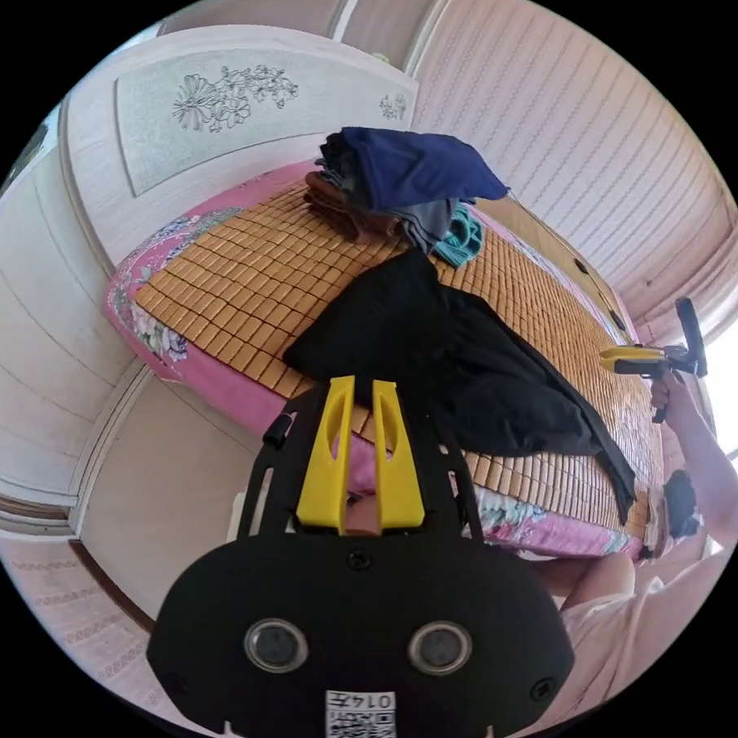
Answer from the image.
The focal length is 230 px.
* **depth margin the surface at (164, 418) over the surface at (401, 234):** 30.6 cm
* **Euclidean distance the surface at (164, 407) to the surface at (210, 347):** 93.0 cm
* **closer: the surface at (210, 347) or the surface at (453, 187):** The surface at (210, 347)
* **the surface at (401, 234) distance from the surface at (201, 307):** 51.9 cm
* **estimated depth of the surface at (201, 307):** 40.4 cm
* **more remote of the surface at (164, 407) and the surface at (568, 352):** The surface at (164, 407)
